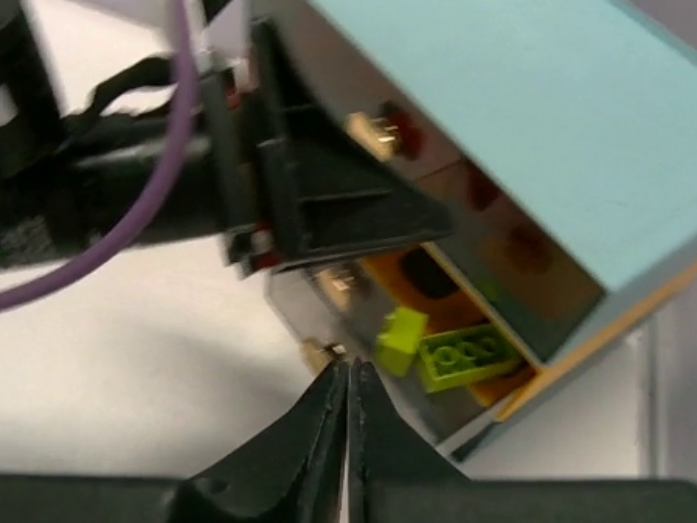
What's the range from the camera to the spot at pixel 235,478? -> about 76mm
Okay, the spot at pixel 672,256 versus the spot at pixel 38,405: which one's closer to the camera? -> the spot at pixel 672,256
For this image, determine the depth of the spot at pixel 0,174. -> about 223mm
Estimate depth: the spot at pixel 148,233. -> about 268mm
